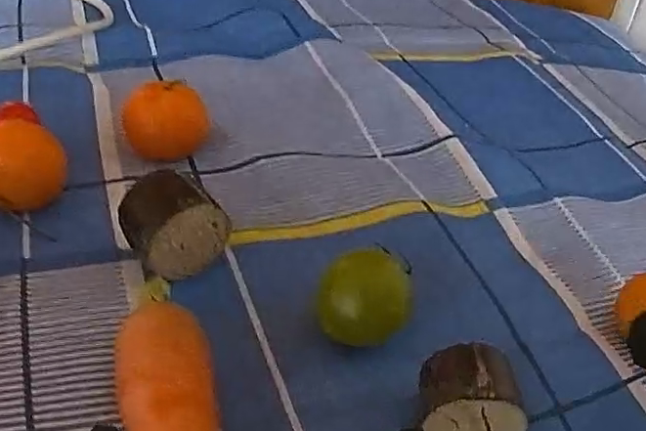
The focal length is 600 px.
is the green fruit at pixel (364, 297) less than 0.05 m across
yes
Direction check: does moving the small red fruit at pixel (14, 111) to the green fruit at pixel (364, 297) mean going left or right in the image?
right
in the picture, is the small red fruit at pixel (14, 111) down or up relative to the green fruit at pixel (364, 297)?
up
